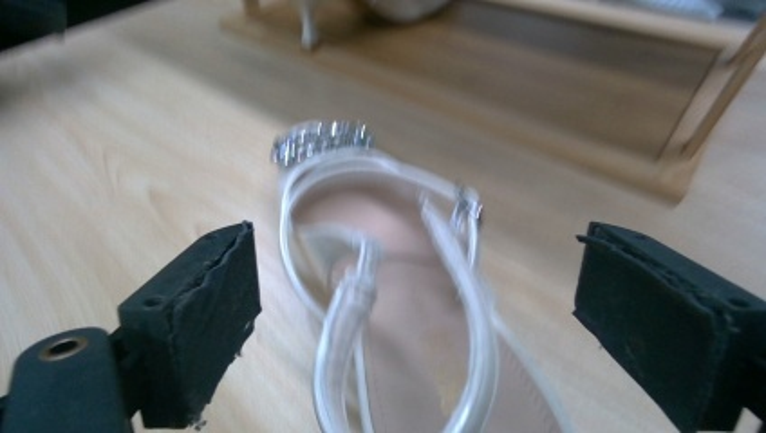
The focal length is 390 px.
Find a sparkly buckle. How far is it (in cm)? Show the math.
Pixel: (315, 138)
Edges: (271, 150), (368, 128)
Span in the image = sqrt((368 - 271)**2 + (150 - 128)**2) = 99 px
Actual span ~ 7.3 cm
Distance from the camera = focal length * actual span / span in the image = 390 * 7.3 / 99 = 28.8 cm
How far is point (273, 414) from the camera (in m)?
0.163
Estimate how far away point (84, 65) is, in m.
0.402
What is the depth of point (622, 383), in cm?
16.2
